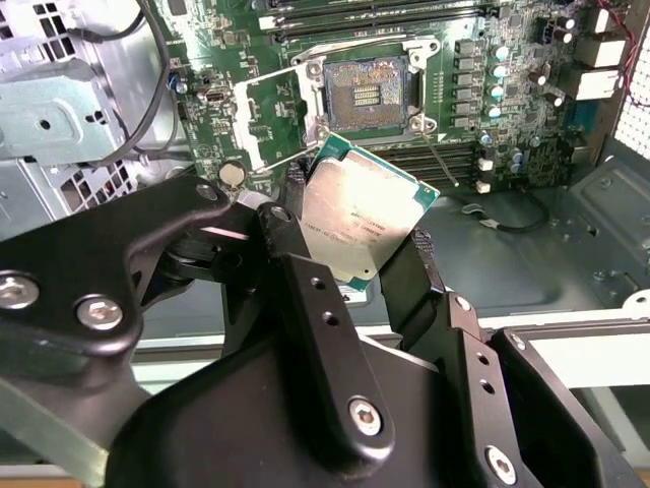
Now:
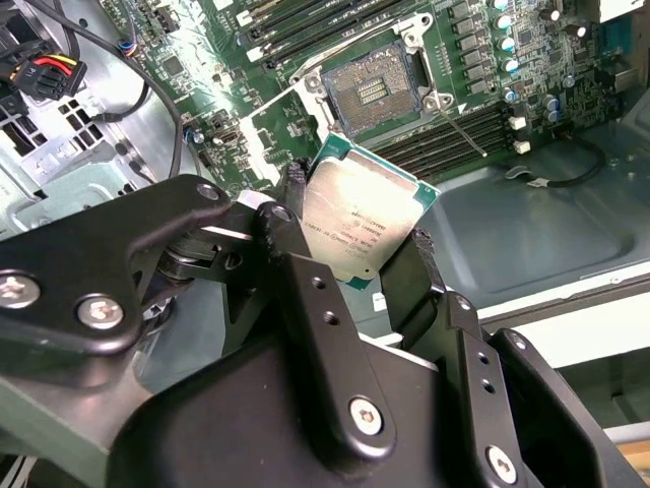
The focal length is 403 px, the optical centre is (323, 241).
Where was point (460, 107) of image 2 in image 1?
[440, 135]
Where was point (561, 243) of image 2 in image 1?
[498, 281]
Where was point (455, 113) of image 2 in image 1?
[434, 140]
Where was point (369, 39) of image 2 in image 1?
[378, 46]
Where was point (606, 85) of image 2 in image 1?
[564, 155]
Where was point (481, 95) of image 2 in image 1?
[461, 130]
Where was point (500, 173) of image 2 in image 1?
[457, 206]
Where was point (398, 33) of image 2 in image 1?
[406, 49]
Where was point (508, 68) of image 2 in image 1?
[490, 114]
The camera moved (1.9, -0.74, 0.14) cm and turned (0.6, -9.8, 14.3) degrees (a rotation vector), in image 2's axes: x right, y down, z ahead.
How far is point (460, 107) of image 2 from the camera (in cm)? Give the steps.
Same point in image 1: (440, 135)
Lens distortion: small
Without the rotation = (440, 135) rotated by (-0.6, 9.8, -14.3) degrees = (486, 97)
Shift in x = 486 - 460 = 26 px
Pixels from centre = 486 - 323 = 163 px
Depth = (focal length · move right - pixels from centre · move ahead) / shift = (403 · 1.9 - 163 · 0.14) / 26 = (765.7 - 22.82) / 26 = 742.88 / 26 = 28.6 cm
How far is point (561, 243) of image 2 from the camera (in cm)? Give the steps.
Same point in image 1: (498, 281)
Lens distortion: small
Without the rotation = (498, 281) rotated by (-0.6, 9.8, -14.3) degrees = (593, 231)
Shift in x = 593 - 561 = 32 px
Pixels from centre = 593 - 323 = 270 px
Depth = (focal length · move right - pixels from centre · move ahead) / shift = (403 · 1.9 - 270 · 0.14) / 32 = (765.7 - 37.8) / 32 = 727.9 / 32 = 22.7 cm
